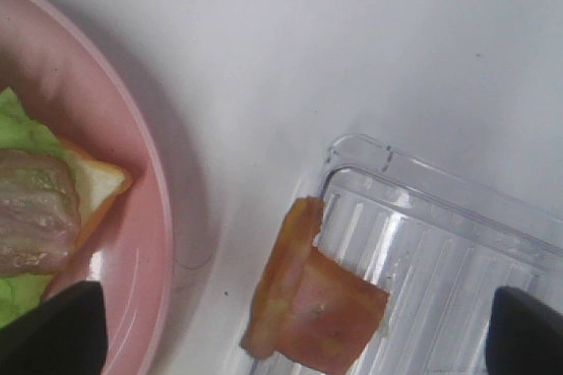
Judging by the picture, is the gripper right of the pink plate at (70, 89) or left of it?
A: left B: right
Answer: B
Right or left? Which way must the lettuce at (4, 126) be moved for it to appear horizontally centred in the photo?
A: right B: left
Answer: A
